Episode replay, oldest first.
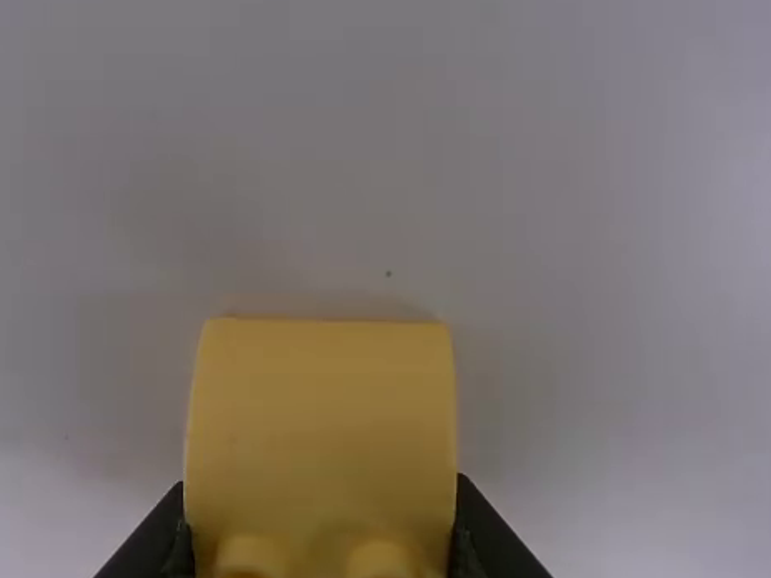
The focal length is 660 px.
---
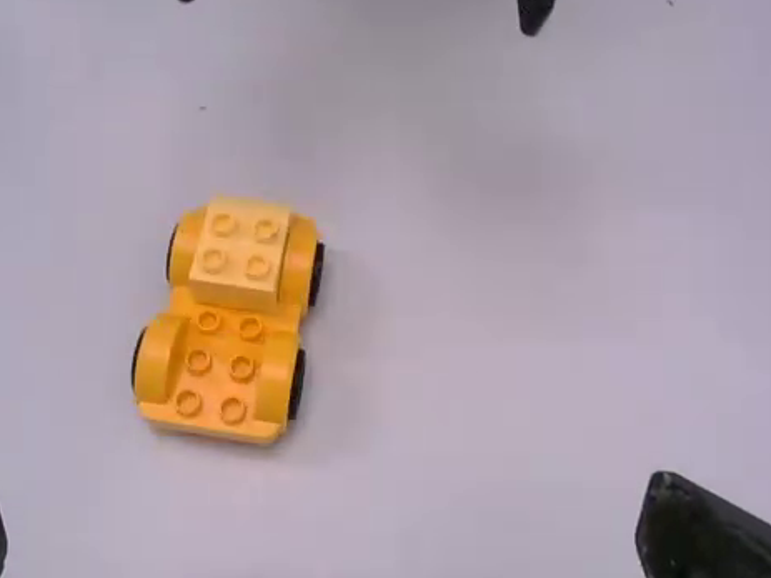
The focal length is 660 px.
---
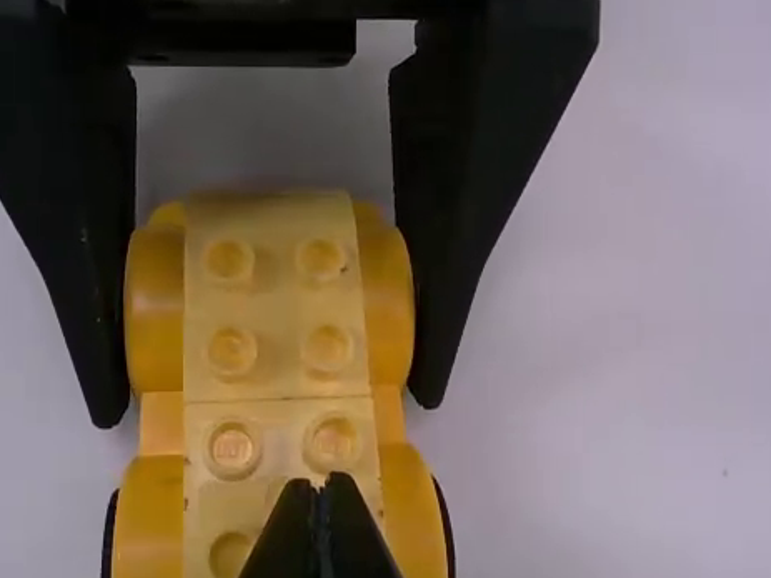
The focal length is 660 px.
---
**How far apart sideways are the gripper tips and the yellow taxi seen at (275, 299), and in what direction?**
Left by 0.008 m

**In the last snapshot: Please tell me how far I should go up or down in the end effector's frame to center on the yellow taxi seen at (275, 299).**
Up by 0.020 m

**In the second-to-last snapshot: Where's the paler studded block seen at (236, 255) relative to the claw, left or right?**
Left

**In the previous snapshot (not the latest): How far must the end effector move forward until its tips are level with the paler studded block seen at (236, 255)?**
About 0.154 m

